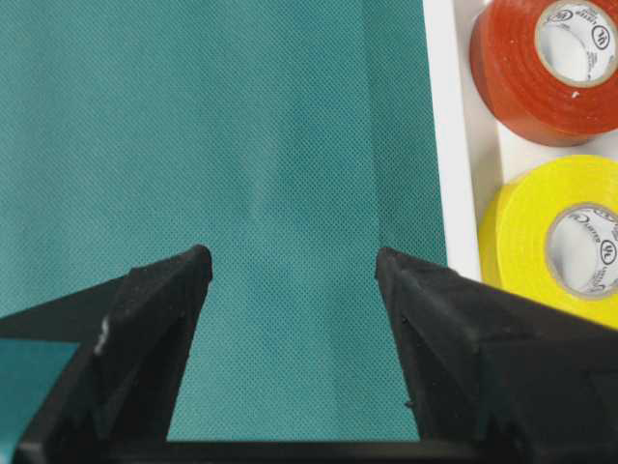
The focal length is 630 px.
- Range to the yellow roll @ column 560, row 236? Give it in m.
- 0.25 m
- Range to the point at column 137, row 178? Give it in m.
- 0.23 m
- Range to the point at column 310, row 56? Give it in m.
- 0.25 m
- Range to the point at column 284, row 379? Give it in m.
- 0.23 m
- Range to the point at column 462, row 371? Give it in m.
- 0.10 m
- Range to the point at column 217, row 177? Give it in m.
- 0.24 m
